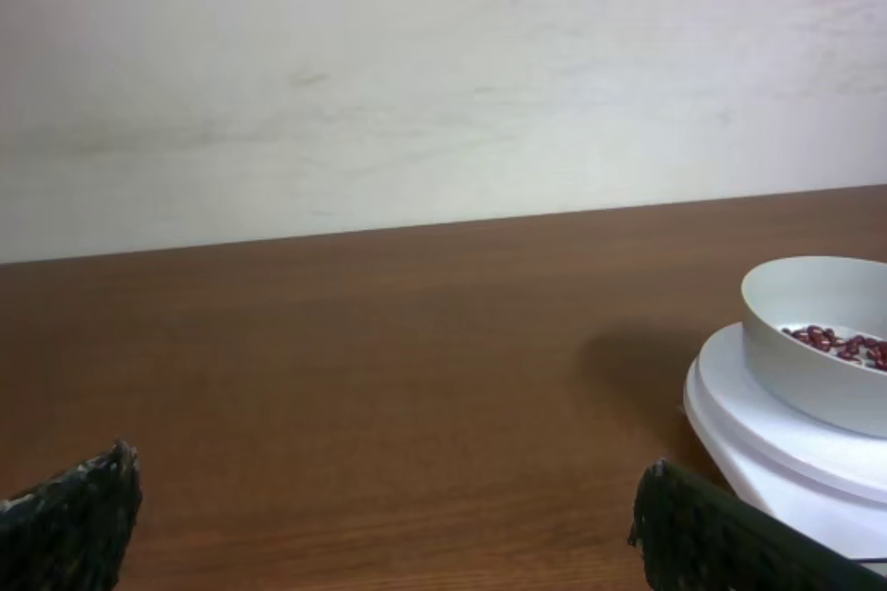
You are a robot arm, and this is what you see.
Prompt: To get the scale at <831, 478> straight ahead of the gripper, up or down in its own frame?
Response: Down.

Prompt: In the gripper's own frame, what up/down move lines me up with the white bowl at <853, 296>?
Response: 0.068 m down.

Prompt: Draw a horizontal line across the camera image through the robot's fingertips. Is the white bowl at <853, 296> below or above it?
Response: Above.

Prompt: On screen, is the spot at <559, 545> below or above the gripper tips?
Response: Below.

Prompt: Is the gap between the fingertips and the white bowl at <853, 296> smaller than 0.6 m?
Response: Yes.

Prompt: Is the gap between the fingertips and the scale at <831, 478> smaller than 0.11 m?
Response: No.

